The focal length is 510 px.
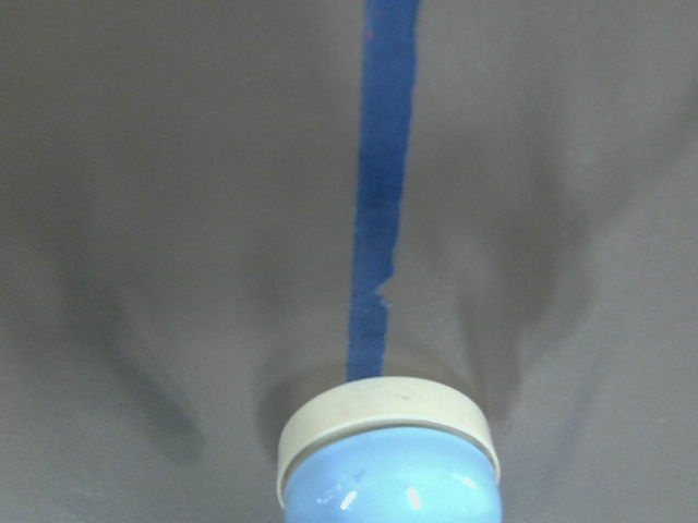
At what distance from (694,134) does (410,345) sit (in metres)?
0.079

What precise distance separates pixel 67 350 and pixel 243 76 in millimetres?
88

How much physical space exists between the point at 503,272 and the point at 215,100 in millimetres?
75

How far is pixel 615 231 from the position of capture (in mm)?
116

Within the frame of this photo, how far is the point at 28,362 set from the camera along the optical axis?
135 mm

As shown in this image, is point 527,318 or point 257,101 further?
point 527,318

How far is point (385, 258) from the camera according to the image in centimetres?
11.9

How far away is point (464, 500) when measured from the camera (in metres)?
0.118

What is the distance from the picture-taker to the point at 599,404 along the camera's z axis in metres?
0.151

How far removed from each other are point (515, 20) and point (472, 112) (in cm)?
1.7

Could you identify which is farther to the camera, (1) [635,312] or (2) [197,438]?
(2) [197,438]

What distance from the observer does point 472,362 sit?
0.456 feet

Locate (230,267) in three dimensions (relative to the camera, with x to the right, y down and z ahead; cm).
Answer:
(-2.8, 0.1, 11.9)

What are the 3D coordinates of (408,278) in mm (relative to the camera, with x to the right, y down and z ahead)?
(14, 4, 122)

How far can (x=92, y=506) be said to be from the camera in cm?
17.4

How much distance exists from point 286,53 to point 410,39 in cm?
2.3

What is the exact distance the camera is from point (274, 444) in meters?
0.156

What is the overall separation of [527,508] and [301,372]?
0.347 ft

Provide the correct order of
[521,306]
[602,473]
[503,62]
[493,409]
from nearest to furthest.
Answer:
[503,62], [521,306], [493,409], [602,473]

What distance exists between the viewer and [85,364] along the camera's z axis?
0.136 metres

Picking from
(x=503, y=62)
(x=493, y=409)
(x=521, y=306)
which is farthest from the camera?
(x=493, y=409)

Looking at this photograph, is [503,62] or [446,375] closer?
[503,62]

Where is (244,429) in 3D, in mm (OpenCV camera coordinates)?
(-31, 50, 153)
